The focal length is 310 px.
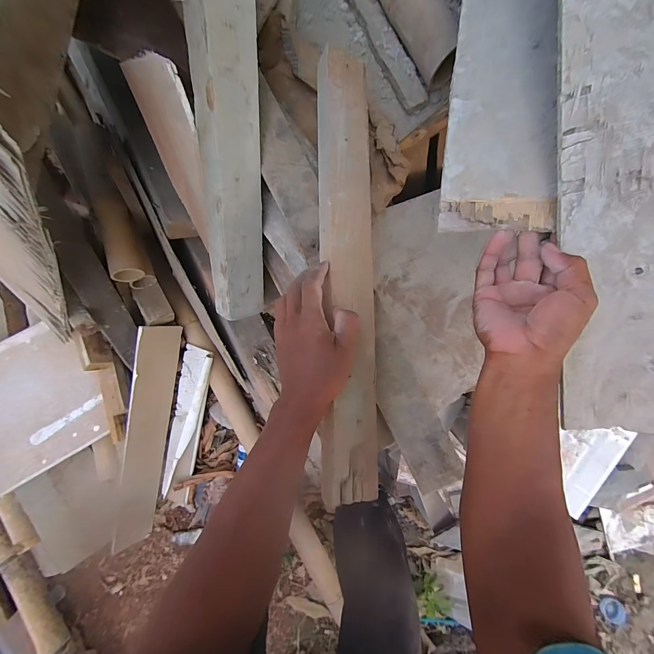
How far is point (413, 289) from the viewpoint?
1.653 ft

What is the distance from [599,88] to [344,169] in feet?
0.733

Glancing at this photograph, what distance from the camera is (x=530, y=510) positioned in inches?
9.46

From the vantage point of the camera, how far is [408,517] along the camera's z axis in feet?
3.053

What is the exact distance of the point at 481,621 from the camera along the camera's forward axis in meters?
0.266

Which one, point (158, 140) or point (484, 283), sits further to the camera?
point (158, 140)

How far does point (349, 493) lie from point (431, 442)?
120 millimetres

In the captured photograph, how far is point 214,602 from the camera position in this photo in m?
0.243

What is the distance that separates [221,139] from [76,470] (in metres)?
1.063

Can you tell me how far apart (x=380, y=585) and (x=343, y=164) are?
60.2cm

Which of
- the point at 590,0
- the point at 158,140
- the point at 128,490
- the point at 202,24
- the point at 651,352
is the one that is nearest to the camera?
the point at 590,0

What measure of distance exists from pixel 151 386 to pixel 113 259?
34.9 centimetres

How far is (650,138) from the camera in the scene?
24.4cm

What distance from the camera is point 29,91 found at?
1.307 ft

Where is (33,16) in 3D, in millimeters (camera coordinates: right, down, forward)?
(-348, -368, 369)

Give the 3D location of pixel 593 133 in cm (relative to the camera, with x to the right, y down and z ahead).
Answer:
(21.3, -15.5, 25.0)

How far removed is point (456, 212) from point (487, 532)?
0.930 ft

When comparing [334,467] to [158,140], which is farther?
[158,140]

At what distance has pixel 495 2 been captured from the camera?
0.986 feet

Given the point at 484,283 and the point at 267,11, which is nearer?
the point at 484,283

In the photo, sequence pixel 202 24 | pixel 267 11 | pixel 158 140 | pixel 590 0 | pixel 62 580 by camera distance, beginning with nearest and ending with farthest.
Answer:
pixel 590 0, pixel 202 24, pixel 267 11, pixel 158 140, pixel 62 580

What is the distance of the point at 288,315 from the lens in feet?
1.045

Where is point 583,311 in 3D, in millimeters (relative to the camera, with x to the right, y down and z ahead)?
(198, -12, 241)
